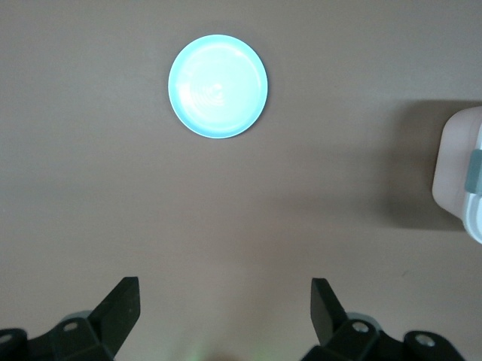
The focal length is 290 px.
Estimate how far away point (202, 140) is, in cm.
58.1
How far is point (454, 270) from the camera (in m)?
0.617
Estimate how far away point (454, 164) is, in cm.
49.5
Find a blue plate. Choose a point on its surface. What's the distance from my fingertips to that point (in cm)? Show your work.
Where the fingertips would meet: at (225, 293), depth ≈ 16.4 cm
Blue plate: at (218, 79), depth ≈ 54.7 cm
Ahead = object depth - fingertip depth = 54.7 - 16.4 = 38.3 cm
Right of the fingertips ≈ -3.6 cm
Down from the fingertips ≈ -25.9 cm
Straight-line distance = √(ahead² + right² + down²) = √(38.3² + (-3.6)² + (-25.9)²) = 46.4 cm
